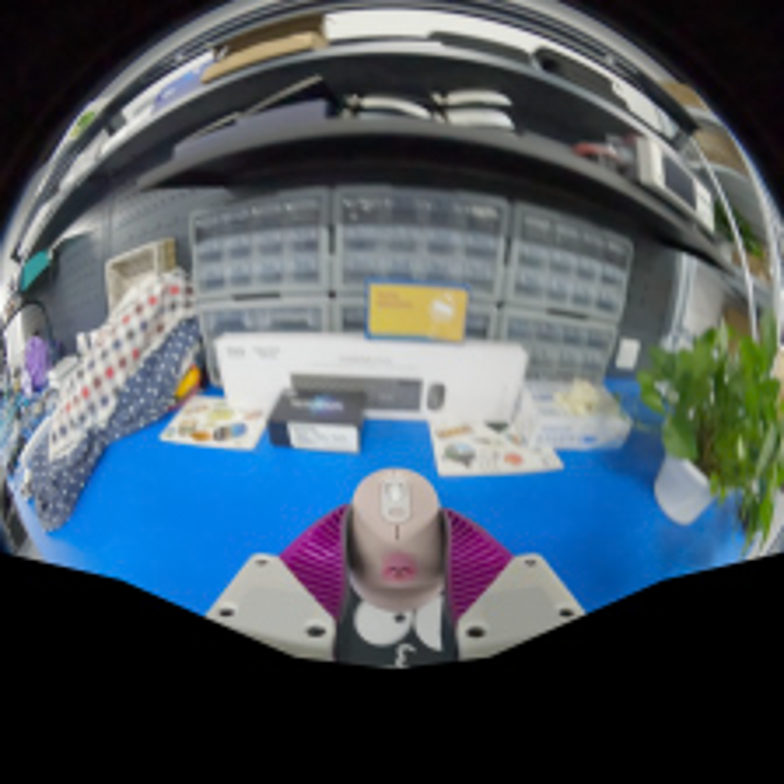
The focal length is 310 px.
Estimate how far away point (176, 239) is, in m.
0.575
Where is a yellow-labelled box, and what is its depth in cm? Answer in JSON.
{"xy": [414, 313], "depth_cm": 44.8}
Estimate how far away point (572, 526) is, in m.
0.329
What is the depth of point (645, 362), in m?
0.713
